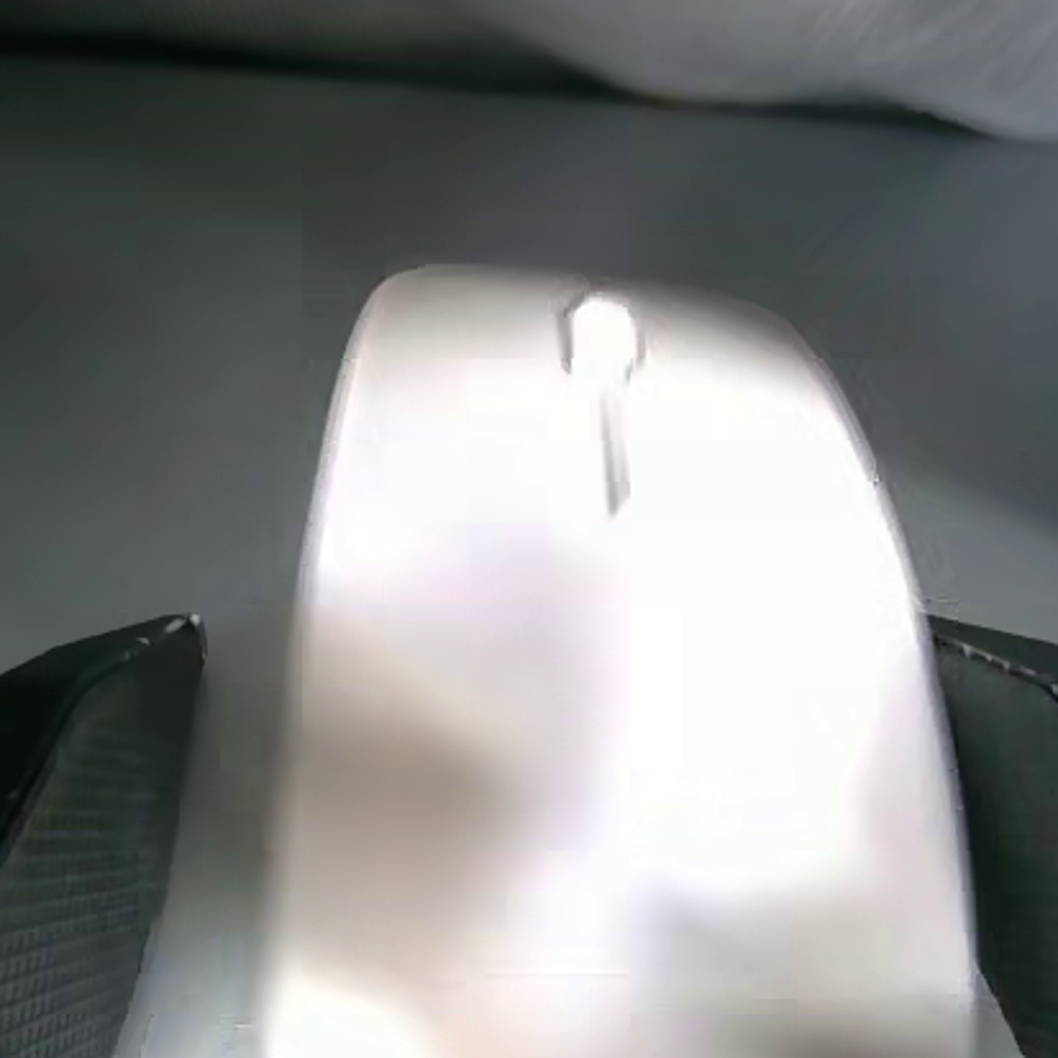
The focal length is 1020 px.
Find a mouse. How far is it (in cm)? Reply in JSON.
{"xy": [623, 903], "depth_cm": 7.3}
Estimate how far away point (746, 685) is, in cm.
8.2
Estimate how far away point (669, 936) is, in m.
0.072
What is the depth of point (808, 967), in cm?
7.2
